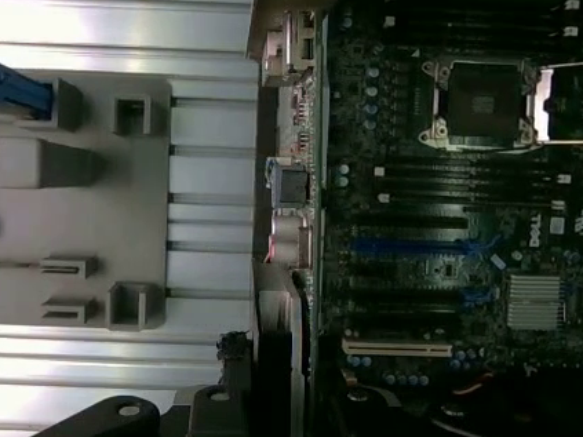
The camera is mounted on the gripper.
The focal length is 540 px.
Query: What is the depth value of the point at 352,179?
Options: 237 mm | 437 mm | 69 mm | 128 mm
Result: 437 mm
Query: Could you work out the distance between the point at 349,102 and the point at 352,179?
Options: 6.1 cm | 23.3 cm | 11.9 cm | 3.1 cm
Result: 6.1 cm
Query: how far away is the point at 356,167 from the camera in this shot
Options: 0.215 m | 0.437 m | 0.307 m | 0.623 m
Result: 0.437 m
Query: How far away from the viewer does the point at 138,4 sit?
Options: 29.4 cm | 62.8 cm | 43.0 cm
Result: 43.0 cm
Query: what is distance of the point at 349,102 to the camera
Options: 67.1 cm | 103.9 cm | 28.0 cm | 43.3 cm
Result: 43.3 cm
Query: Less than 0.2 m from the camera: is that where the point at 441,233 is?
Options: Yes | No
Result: No
